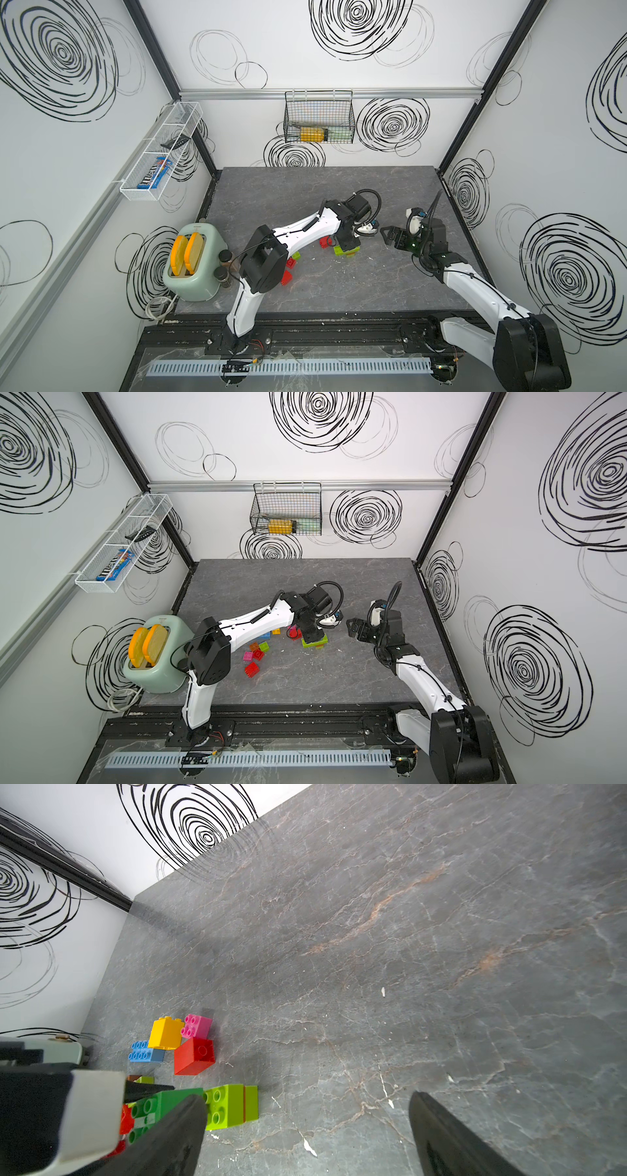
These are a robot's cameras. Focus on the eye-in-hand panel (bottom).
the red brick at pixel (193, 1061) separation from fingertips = 23 cm
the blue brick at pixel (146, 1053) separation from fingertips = 36 cm
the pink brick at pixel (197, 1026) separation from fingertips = 26 cm
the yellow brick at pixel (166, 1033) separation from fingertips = 32 cm
